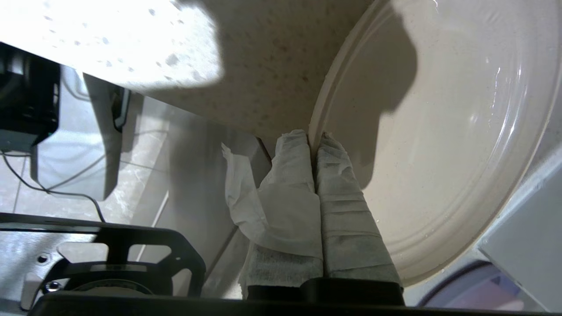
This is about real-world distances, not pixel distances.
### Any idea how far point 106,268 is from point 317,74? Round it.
approx. 9 inches

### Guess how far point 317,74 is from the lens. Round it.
approx. 6 inches

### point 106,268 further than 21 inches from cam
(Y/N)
N

